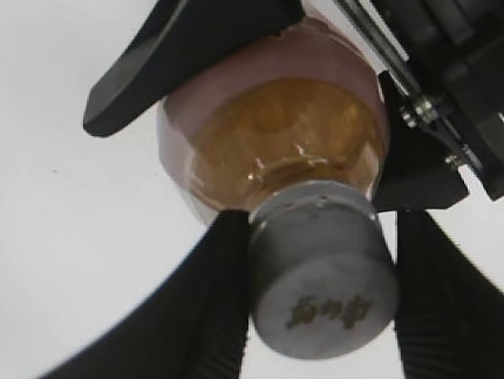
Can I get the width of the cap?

approx. 2.7 cm

